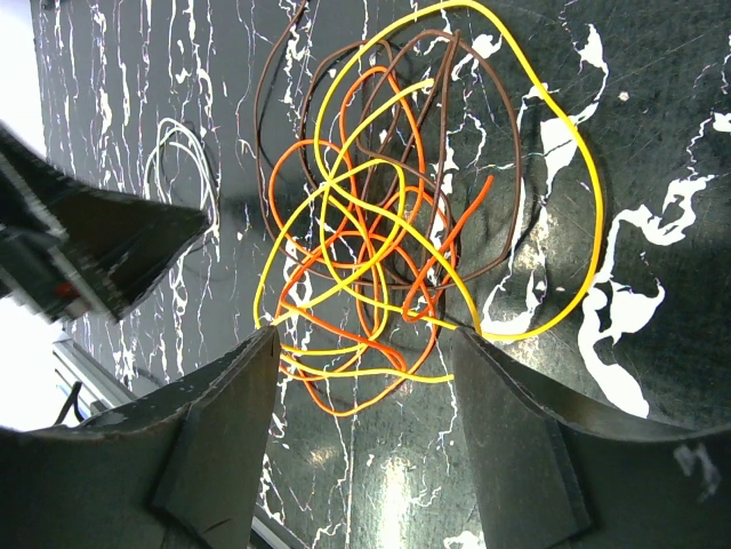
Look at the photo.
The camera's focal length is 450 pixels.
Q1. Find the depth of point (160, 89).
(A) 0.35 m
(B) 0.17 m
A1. A

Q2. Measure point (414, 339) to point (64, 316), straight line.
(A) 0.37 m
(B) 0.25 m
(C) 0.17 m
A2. C

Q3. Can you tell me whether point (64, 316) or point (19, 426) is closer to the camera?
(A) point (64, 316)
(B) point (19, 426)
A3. A

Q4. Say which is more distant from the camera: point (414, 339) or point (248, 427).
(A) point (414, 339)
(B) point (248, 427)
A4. A

